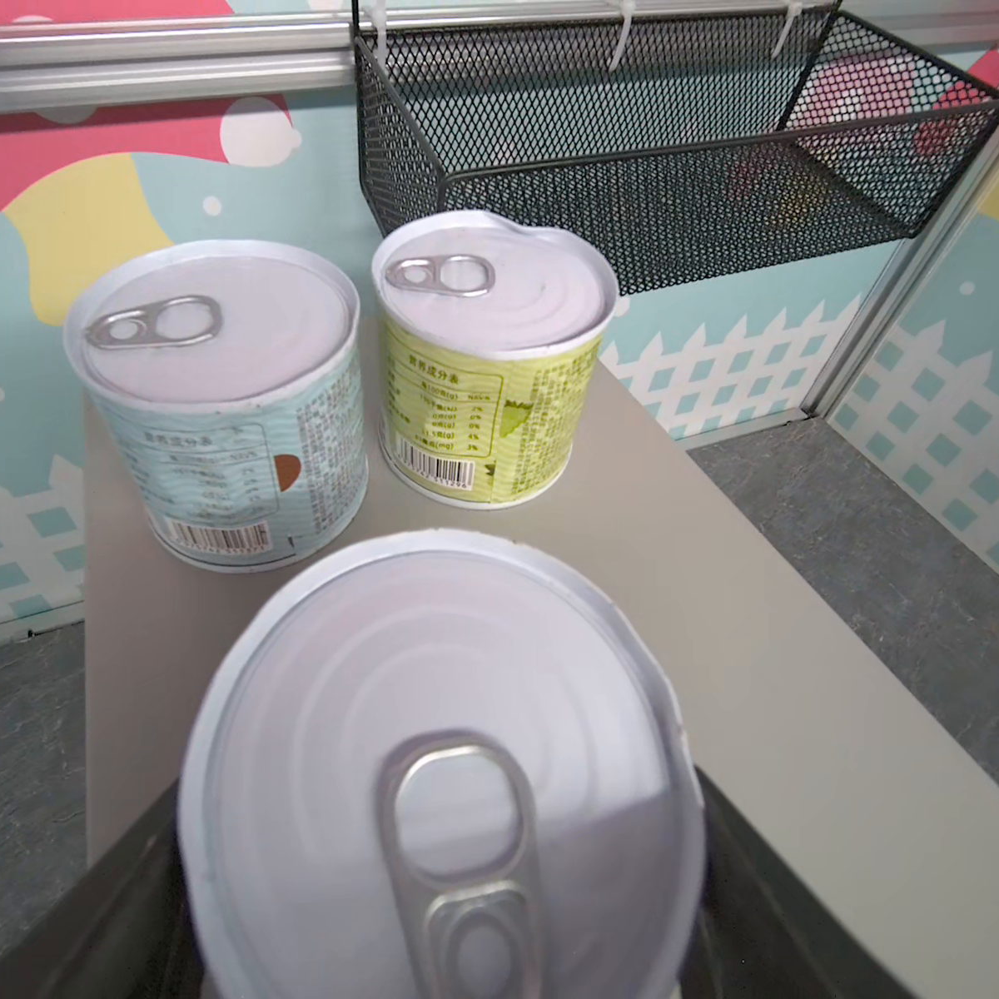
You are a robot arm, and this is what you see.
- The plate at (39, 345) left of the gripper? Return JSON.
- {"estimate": null}
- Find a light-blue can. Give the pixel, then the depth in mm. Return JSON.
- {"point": [228, 415], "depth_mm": 130}
